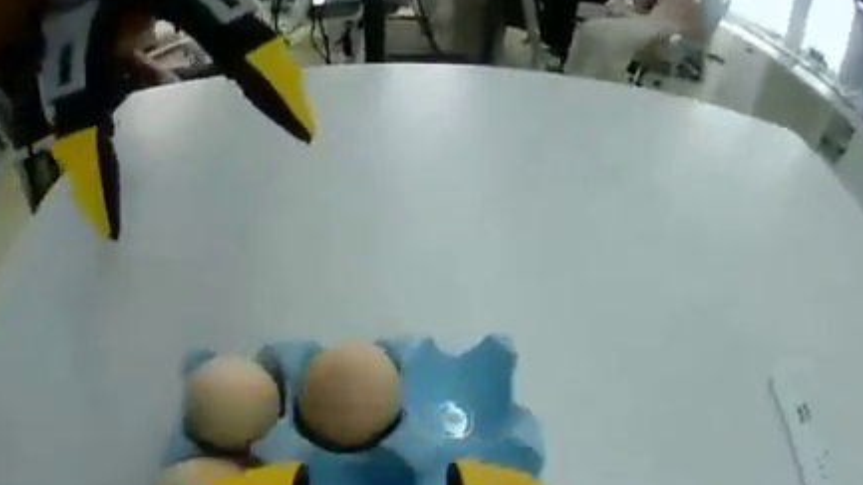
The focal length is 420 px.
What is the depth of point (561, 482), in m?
0.155
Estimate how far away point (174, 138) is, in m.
0.358
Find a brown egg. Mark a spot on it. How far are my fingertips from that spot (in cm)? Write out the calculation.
Where the fingertips would meet: at (412, 439), depth ≈ 12.8 cm
Brown egg: at (353, 380), depth ≈ 14.3 cm
Forward = object depth - fingertip depth = 14.3 - 12.8 = 1.5 cm
Right of the fingertips ≈ -2.0 cm
Down from the fingertips ≈ -1.6 cm
Total distance = √(forward² + right² + down²) = √(1.5² + (-2.0)² + (-1.6)²) = 3.0 cm
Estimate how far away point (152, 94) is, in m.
0.445
